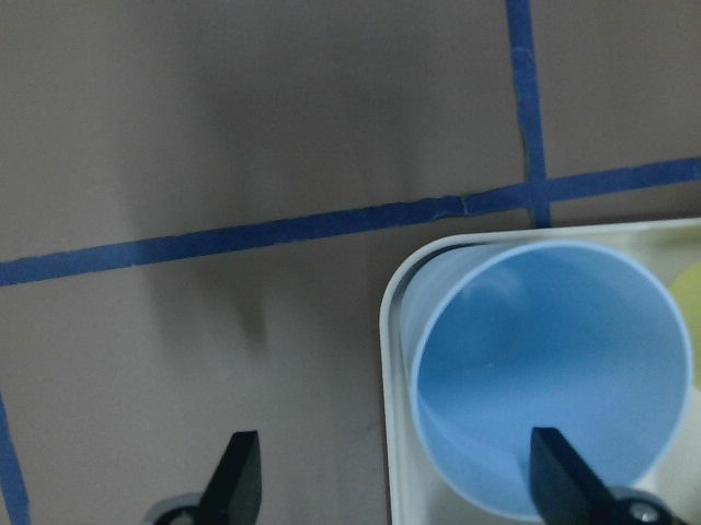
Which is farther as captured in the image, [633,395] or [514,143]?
[514,143]

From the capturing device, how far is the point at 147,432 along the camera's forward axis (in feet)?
0.70

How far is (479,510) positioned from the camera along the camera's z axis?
0.23m

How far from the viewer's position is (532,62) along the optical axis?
0.21m

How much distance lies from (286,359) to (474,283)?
0.279 feet

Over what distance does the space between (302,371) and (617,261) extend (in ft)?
0.42

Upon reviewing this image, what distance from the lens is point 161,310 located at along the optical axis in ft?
0.68

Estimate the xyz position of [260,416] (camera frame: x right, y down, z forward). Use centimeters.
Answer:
(-4.0, 6.5, 21.6)

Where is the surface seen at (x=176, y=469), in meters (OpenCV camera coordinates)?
(-0.075, 0.088, 0.216)

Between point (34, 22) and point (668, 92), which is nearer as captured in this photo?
point (34, 22)

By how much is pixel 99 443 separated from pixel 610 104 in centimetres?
25.7

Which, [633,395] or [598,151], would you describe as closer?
[633,395]

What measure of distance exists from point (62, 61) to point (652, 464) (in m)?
0.24

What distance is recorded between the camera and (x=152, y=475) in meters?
0.22

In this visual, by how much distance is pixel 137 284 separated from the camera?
0.21 metres

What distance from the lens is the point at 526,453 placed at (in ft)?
0.53

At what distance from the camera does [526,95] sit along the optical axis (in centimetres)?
20.9

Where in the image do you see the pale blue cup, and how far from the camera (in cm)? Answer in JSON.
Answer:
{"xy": [549, 376], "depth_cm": 18.6}
